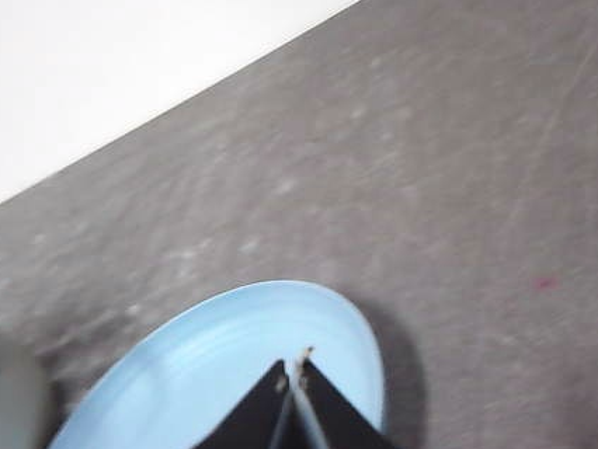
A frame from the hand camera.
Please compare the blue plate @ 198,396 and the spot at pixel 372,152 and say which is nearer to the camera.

It looks like the blue plate @ 198,396 is nearer.

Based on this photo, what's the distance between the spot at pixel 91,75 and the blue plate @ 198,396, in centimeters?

About 58.4 cm, straight-line.

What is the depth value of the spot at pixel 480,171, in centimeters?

I'd say 35.7 cm.

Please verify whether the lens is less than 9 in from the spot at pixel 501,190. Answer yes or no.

No.

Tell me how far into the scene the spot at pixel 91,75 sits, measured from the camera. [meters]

The camera is 0.807 m from the spot at pixel 91,75.

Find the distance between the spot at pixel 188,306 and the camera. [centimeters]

Looks like 42.1 cm.

